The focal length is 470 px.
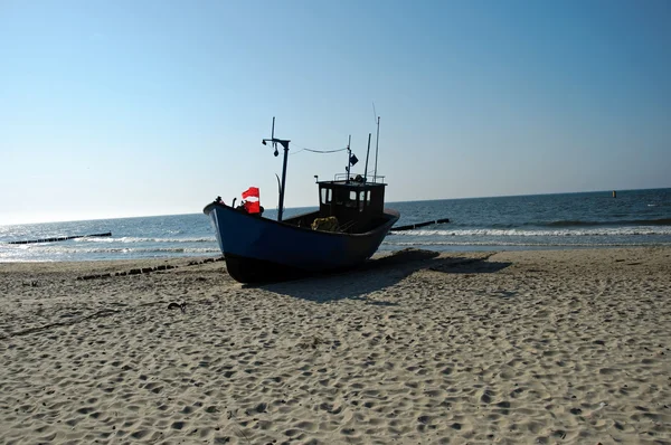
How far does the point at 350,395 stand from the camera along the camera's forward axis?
5.18m

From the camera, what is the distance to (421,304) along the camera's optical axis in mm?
9438

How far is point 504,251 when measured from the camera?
2370 cm

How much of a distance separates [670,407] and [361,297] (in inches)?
252

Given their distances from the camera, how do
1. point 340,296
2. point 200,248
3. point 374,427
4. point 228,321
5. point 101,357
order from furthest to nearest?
point 200,248 → point 340,296 → point 228,321 → point 101,357 → point 374,427

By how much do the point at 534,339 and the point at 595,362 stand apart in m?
1.05

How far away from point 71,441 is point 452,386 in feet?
12.6

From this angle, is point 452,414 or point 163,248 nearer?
point 452,414

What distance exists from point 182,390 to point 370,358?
2.39 m

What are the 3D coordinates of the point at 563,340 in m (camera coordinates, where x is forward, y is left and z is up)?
(6.69, -3.21, -1.66)

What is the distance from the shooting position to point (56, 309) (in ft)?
33.3

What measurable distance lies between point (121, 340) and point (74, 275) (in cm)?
1278

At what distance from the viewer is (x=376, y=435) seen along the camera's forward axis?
428cm

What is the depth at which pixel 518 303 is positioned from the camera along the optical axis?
9.14 metres

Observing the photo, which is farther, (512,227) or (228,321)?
(512,227)

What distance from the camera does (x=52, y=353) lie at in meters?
6.89

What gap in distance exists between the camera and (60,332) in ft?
26.6

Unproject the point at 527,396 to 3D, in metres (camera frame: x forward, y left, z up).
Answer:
(4.96, -2.01, -1.82)

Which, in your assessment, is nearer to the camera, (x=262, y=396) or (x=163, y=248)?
(x=262, y=396)

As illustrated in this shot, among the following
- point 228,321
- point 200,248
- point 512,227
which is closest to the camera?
point 228,321

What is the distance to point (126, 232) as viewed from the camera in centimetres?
7356

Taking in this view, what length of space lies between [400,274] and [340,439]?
10.0 metres

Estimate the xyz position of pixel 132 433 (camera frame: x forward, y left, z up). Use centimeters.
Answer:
(443, 189, -197)
